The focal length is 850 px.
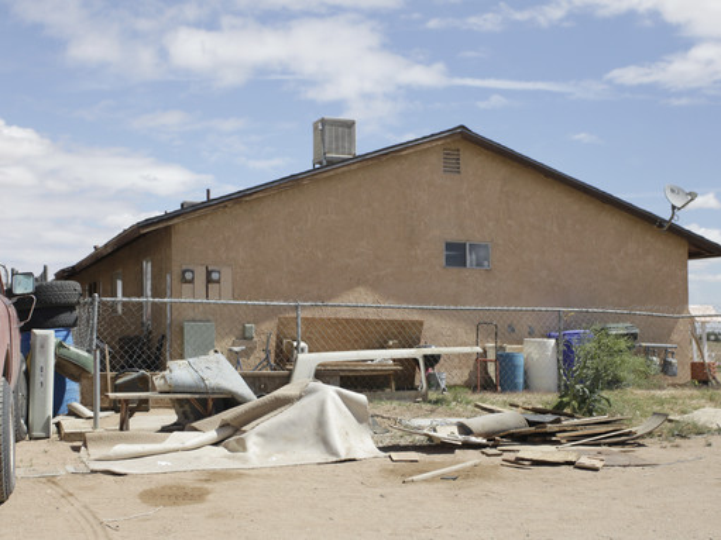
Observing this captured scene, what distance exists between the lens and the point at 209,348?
14225mm

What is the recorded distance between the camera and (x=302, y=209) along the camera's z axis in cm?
1533

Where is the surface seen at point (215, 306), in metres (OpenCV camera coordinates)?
(-2.47, 0.62, 14.47)

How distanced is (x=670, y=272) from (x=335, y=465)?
13.0m

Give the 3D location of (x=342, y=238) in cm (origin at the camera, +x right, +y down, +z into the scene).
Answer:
(-34, -57, 1561)

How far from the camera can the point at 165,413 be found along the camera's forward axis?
1158 cm

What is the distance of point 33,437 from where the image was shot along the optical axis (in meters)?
9.08

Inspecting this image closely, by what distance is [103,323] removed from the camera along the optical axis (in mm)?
18719

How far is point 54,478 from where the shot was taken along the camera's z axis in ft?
23.3

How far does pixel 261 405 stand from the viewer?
857 cm

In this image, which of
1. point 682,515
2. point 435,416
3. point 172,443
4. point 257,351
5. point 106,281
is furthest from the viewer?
point 106,281

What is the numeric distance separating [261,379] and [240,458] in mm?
3016

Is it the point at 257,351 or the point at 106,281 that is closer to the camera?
the point at 257,351

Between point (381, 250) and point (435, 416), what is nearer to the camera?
point (435, 416)

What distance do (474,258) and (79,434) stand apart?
9537mm

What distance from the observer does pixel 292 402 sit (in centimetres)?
864

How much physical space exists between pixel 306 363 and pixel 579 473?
414 centimetres

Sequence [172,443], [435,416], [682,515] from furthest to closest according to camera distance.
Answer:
[435,416]
[172,443]
[682,515]

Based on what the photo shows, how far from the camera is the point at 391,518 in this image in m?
5.81

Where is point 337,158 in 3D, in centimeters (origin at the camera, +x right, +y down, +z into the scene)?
(-47, -230, 1757)

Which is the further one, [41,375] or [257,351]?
[257,351]

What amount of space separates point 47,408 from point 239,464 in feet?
8.84

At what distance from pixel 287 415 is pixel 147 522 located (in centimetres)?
277
